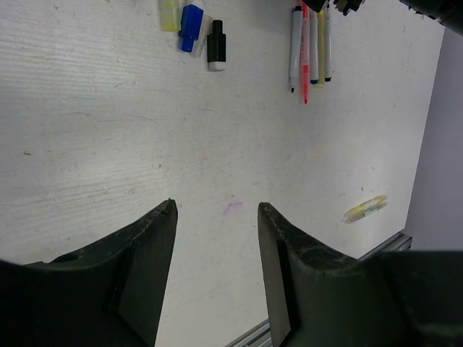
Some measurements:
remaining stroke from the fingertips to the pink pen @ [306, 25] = 24.2 cm.
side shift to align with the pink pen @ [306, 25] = 9.1 cm right.
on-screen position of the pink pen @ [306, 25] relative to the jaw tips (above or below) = Above.
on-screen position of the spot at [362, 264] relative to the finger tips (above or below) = Below.
